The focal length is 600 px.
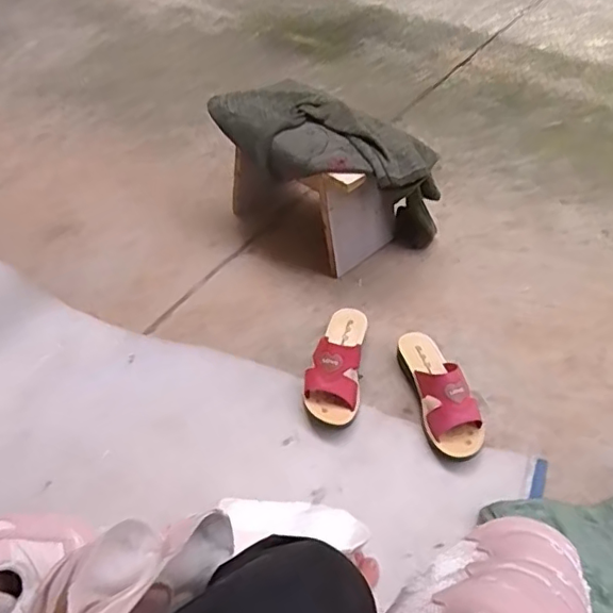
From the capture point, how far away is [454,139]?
4.790ft

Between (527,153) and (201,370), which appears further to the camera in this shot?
(527,153)

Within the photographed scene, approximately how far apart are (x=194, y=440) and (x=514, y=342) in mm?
560

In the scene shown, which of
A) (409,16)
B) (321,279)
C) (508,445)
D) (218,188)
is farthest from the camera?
(409,16)

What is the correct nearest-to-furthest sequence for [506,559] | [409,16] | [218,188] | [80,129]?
[506,559] < [218,188] < [80,129] < [409,16]

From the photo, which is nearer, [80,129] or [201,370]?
[201,370]

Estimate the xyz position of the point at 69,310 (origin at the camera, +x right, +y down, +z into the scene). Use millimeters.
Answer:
(-424, 7, 1075)

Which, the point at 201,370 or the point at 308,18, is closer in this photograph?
the point at 201,370

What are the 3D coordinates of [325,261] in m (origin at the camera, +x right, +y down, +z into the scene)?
(0.036, -0.086, 1.148)

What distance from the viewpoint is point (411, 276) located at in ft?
3.75

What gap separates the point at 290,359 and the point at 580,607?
26.81 inches

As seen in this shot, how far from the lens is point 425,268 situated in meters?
1.16

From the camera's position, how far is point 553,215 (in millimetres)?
1263

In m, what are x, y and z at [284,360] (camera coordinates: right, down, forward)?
(-0.037, 0.091, 1.014)

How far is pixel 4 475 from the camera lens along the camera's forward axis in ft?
2.88

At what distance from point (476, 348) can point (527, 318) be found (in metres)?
0.12

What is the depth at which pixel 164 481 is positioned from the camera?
869mm

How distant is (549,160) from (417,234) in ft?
1.52

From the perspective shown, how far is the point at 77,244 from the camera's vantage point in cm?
122.2

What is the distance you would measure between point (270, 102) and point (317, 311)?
1.310ft

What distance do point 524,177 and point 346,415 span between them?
0.77 meters

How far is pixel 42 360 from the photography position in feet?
3.35

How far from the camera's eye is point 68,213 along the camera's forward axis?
1281 millimetres
